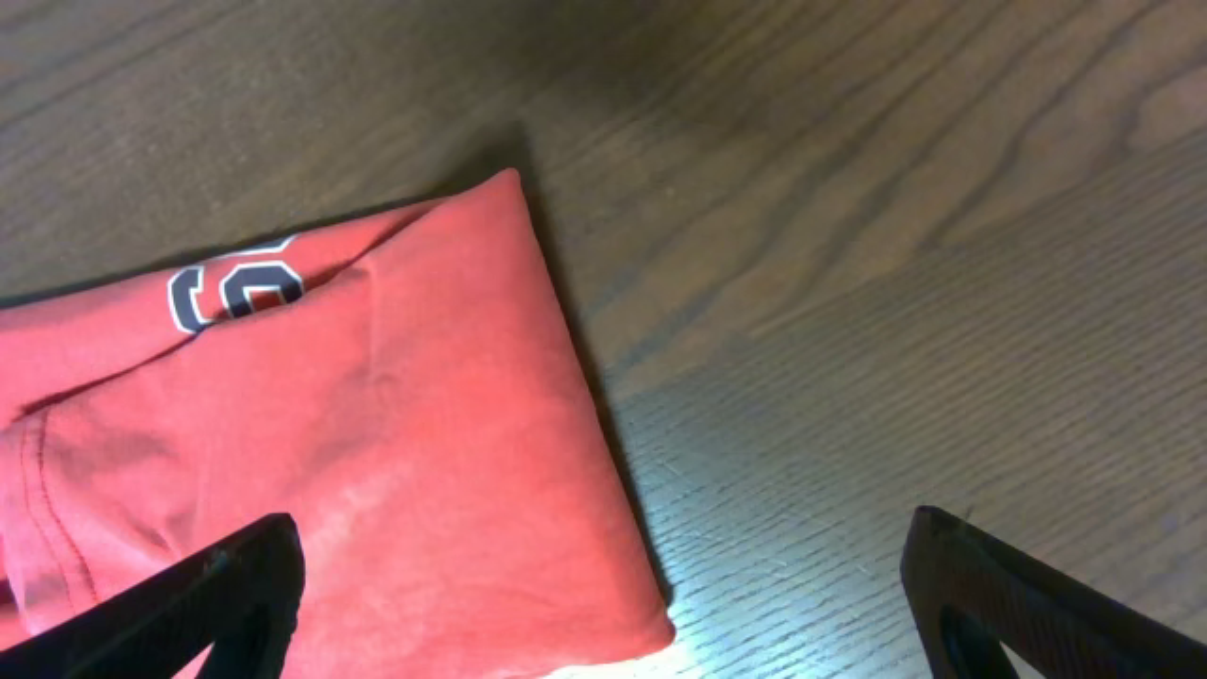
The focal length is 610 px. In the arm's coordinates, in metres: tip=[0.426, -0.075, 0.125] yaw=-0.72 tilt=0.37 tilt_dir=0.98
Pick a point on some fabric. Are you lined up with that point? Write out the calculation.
Fabric: at (374, 408)
Going straight down, the gripper lands at: (617, 407)
Gap right in the image ≈ -0.078 m
Gap up in the image ≈ 0.004 m
Image right, in the arm's axes = (cos(yaw), sin(yaw)) = (cos(-0.72), sin(-0.72)) = (0.752, -0.659)
Image up, in the arm's axes = (-sin(yaw), cos(yaw)) = (0.659, 0.752)
Move = gap right * image right + gap up * image up = -0.078 * (0.752, -0.659) + 0.004 * (0.659, 0.752) = (-0.056, 0.054) m
New position = tip + move = (0.426, -0.075) + (-0.056, 0.054) = (0.370, -0.021) m
Length of the move = sqrt((-0.056)^2 + 0.054^2) = 0.078 m
Lined up (within 0.02 m)? 0.078 >= 0.02, so no
